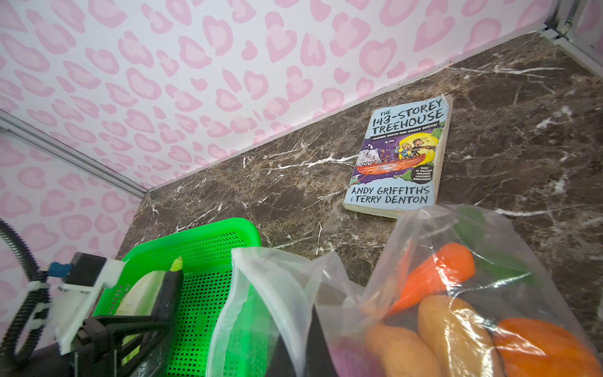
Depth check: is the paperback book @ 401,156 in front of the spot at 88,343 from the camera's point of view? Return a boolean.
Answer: false
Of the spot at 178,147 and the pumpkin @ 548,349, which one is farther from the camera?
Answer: the spot at 178,147
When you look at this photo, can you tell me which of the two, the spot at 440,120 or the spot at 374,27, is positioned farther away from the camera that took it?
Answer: the spot at 374,27
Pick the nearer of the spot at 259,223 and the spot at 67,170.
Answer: the spot at 259,223
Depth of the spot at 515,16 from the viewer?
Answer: roughly 380 mm
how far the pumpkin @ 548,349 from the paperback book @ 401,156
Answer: roughly 240 mm
